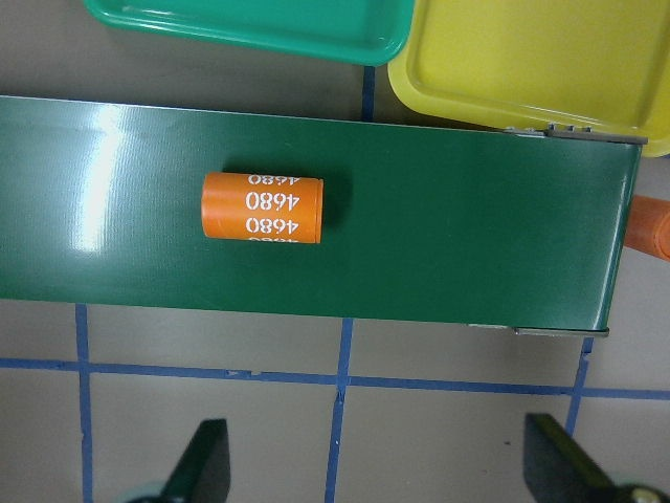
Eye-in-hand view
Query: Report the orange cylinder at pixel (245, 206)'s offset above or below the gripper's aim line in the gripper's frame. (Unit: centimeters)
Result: up 6.9
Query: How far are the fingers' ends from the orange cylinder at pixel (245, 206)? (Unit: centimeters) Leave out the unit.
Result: 19.8
